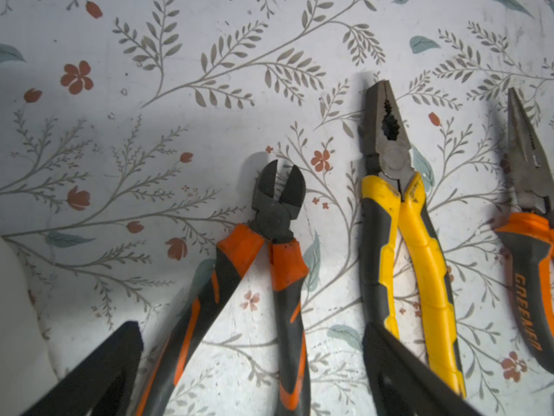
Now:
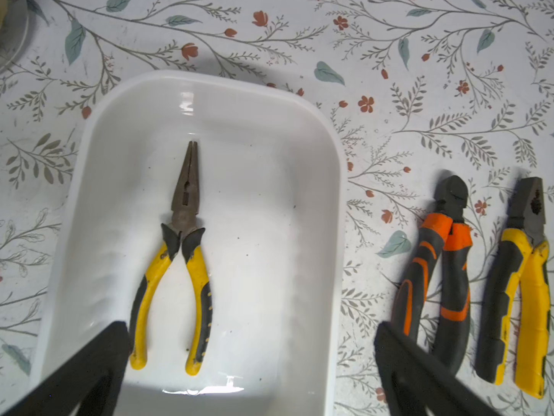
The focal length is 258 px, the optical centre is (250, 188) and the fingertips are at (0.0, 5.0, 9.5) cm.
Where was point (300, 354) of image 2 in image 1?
out of view
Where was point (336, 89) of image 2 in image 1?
[11, 74]
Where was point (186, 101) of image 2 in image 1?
out of view
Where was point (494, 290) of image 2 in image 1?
[368, 281]
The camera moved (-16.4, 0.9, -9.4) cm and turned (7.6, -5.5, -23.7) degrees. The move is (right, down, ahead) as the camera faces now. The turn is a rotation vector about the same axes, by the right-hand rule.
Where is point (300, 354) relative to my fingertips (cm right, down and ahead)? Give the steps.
In image 1: out of view, so can't triangulate
Depth by eye: about 19.7 cm
Right of the camera: about 3.8 cm
Down from the camera: about 11.9 cm
From the fingertips = (right, down, depth) - fingertips = (3.8, 11.9, 19.7) - (0.0, 5.0, 9.5) = (3.8, 6.9, 10.2) cm
Would closing now pinch that exact spot? no
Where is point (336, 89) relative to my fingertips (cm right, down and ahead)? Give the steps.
In image 1: (11, 74)
Lens distortion: small
With the camera's turn undone = (11, 74) rotated by (-7.6, 5.5, 23.7) degrees = (115, 49)
Shift in x = 115 - 336 = -221 px
Pixels from centre = 115 - 250 = -135 px
Depth = (focal length * move right - pixels from centre * move ahead) / shift = (258 * (-16.4) - (-135) * (-9.4)) / (-221) = (-4231.2 - 1269) / (-221) = -5500.2 / (-221) = 24.9 cm
Right of the camera: about 8.4 cm
Down from the camera: about -8.9 cm
From the fingertips = (right, down, depth) - fingertips = (8.4, -8.9, 24.9) - (0.0, 5.0, 9.5) = (8.4, -13.9, 15.4) cm
Would closing now pinch that exact spot? no
